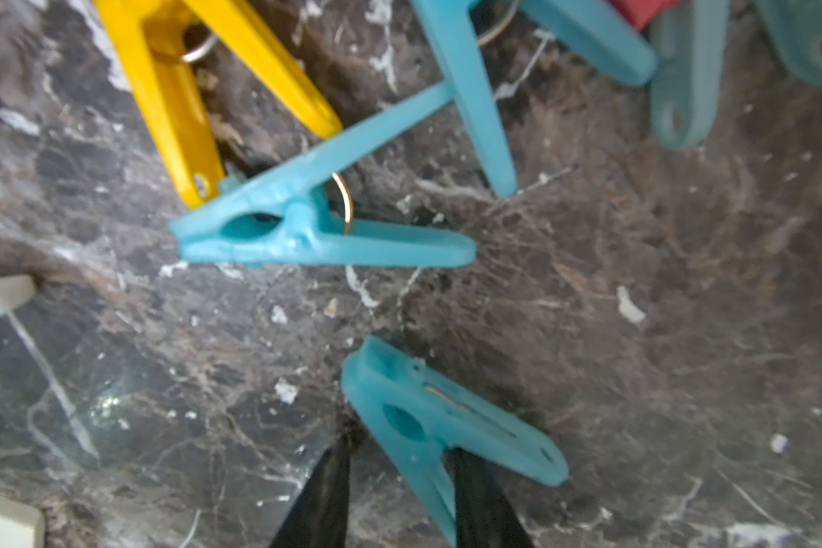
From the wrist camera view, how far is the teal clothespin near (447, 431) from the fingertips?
The gap is 2.2 cm.

